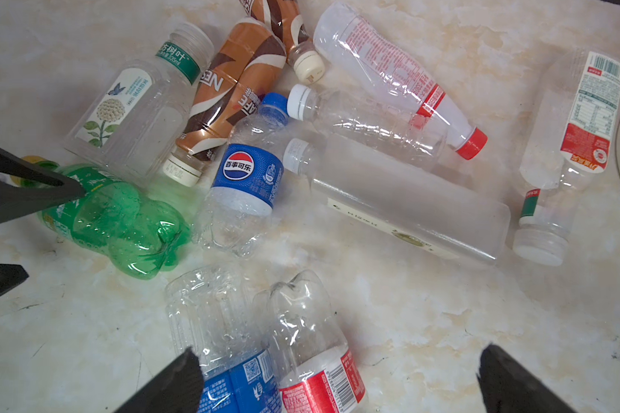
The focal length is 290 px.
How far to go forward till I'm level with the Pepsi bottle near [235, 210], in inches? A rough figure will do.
I'd say 6 in.
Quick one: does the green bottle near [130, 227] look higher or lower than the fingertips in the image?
In the image, the green bottle near [130, 227] appears higher than the fingertips.
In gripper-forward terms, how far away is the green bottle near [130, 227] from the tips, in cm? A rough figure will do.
14 cm forward.
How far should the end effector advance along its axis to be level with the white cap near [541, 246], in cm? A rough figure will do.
Roughly 14 cm.
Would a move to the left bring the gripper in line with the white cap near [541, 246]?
no
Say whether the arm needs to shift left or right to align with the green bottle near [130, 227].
The answer is left.
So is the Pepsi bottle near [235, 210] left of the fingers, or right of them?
left
